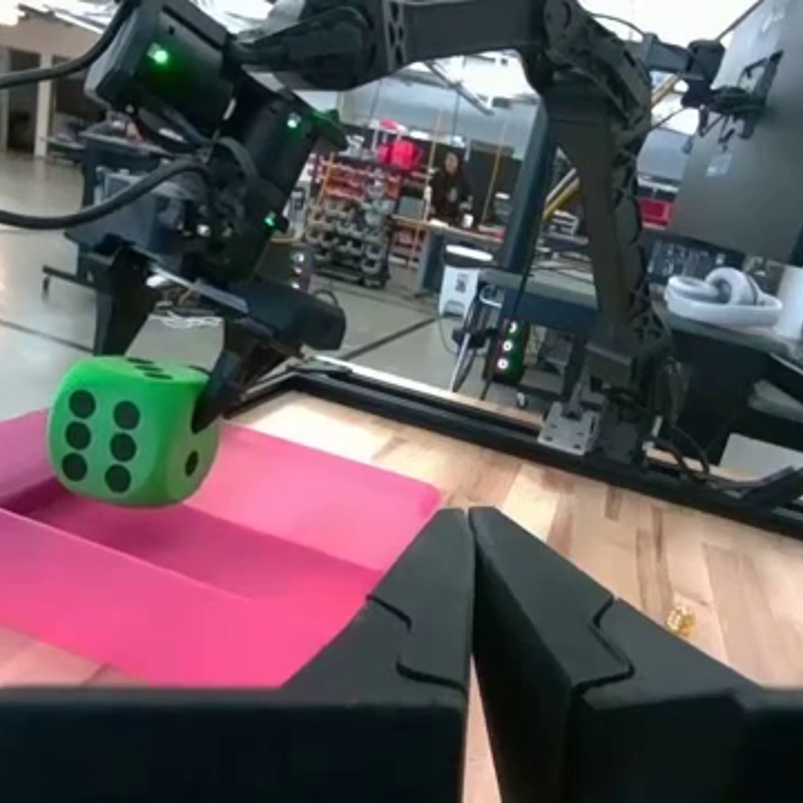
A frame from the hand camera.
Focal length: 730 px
Input: Gripper shoves the green die located at (132,458) sideways, camera view: which way does it go, right or left?
Output: left
Input: Looking at this photo's reflection in a mirror, which side of the picture is the green die located at (132,458) on, left or right?
Output: right
